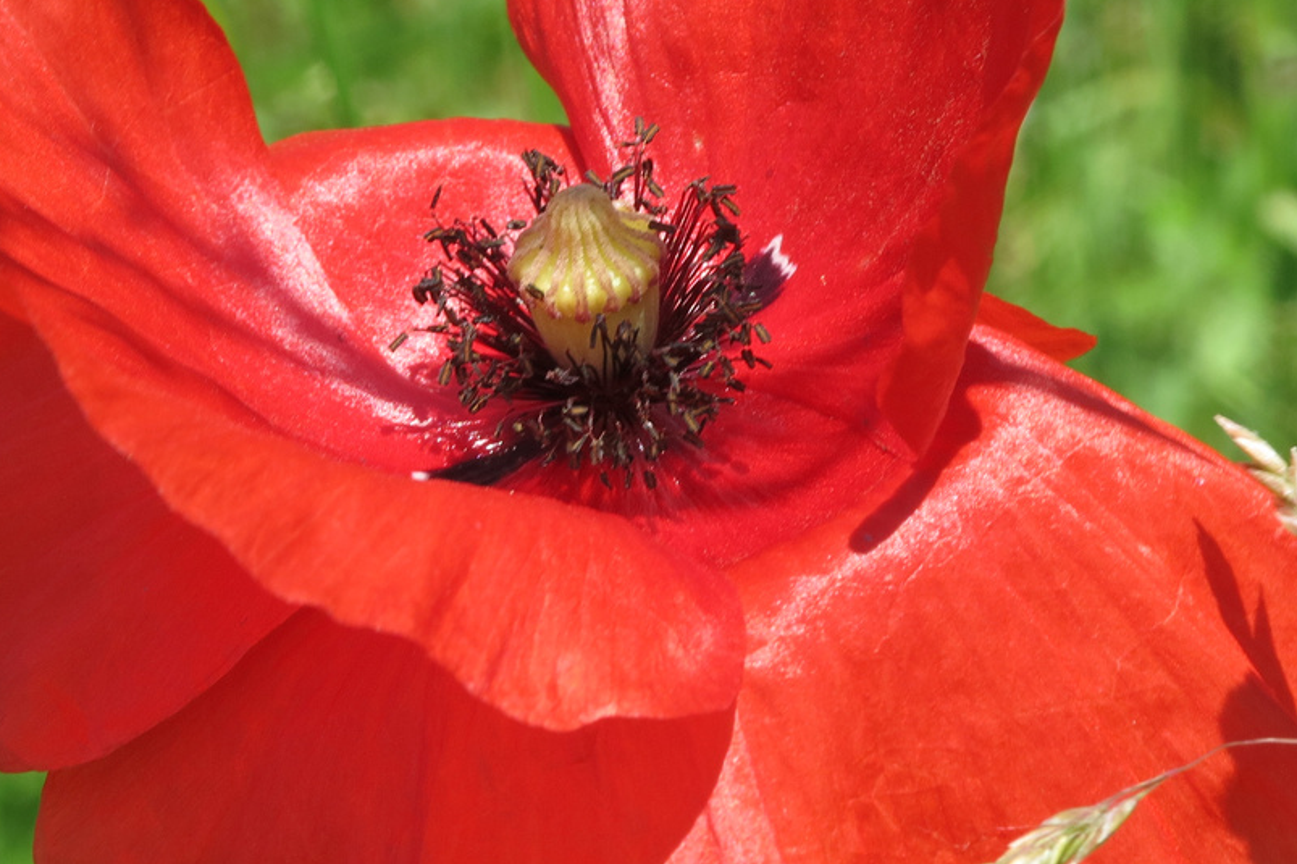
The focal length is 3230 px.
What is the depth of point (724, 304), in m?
0.176
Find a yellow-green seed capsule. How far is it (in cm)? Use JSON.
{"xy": [591, 276], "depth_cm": 16.6}
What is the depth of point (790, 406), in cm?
17.4
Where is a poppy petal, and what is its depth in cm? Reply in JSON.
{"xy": [758, 834], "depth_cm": 14.2}
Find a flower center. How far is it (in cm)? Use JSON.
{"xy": [598, 322], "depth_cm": 17.3}
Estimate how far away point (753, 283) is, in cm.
18.0
